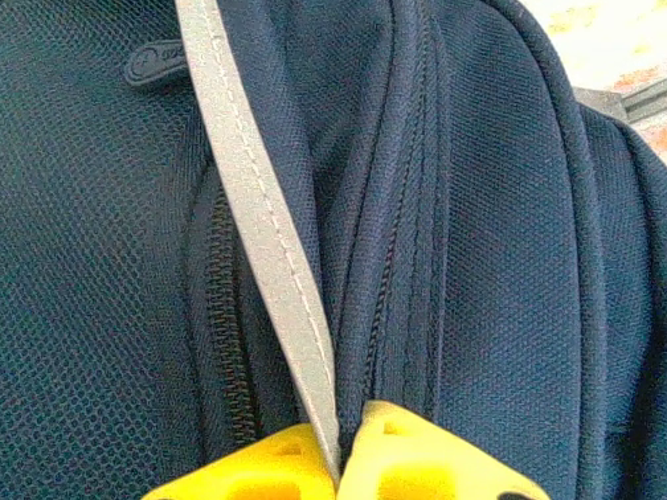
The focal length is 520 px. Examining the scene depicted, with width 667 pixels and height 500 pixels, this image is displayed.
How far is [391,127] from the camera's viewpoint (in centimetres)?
9.8

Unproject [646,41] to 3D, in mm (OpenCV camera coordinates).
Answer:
(335, -223, 549)

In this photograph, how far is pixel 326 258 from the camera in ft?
0.309

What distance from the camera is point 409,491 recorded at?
0.236ft

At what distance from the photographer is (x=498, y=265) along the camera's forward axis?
12.0cm

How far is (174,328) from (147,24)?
0.248 feet

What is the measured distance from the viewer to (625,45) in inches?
21.62

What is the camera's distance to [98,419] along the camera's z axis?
0.106 metres

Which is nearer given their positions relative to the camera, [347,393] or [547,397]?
[347,393]

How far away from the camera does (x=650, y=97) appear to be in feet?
2.228

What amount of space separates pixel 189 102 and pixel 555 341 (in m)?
0.100

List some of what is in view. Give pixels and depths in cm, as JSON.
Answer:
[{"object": "oval badge", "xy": [155, 60], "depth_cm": 12.1}, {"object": "backpack", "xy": [49, 255], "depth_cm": 11.4}]

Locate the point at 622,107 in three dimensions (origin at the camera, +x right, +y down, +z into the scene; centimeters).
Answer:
(38.9, -19.2, 69.3)

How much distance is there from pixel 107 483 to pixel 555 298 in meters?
0.103

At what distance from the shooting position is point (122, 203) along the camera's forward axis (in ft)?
0.375

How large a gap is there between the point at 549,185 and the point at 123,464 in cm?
11.2

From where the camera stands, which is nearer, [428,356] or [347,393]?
[347,393]
